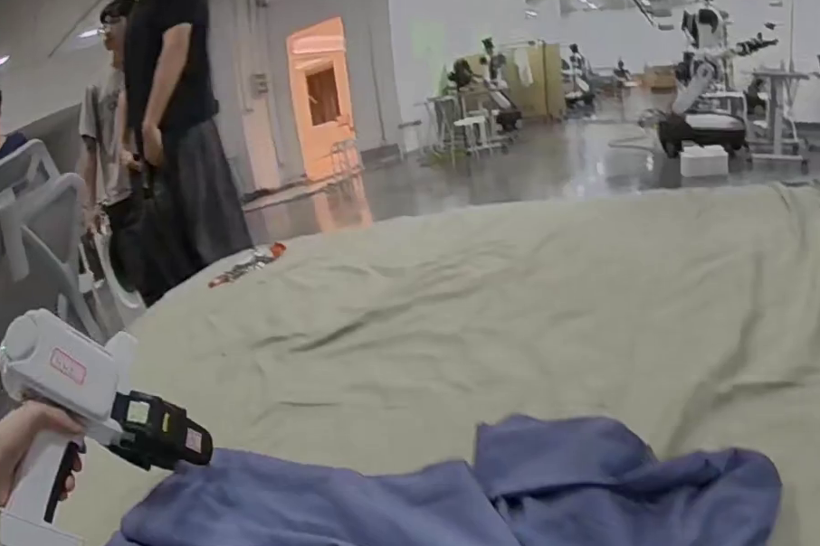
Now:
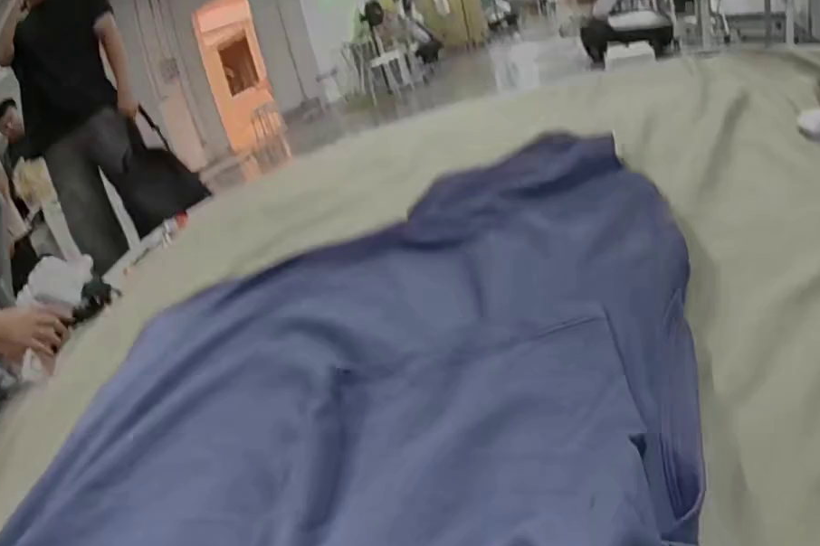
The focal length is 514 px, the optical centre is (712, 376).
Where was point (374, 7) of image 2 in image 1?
[462, 67]
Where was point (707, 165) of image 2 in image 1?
[817, 318]
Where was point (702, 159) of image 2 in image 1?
[812, 310]
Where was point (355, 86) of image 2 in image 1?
[434, 140]
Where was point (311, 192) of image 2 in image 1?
[427, 263]
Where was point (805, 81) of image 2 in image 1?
out of view
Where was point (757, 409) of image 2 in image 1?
out of view
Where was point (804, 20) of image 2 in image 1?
out of view
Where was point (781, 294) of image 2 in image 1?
out of view
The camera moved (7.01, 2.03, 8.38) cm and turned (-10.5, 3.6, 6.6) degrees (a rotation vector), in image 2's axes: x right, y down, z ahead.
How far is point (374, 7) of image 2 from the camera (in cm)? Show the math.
Same point in image 1: (462, 67)
Lens distortion: too large to triangulate
Depth ≈ 393.7 cm
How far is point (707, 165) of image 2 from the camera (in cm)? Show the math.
Same point in image 1: (817, 318)
Lens distortion: too large to triangulate
Depth ≈ 45.9 cm
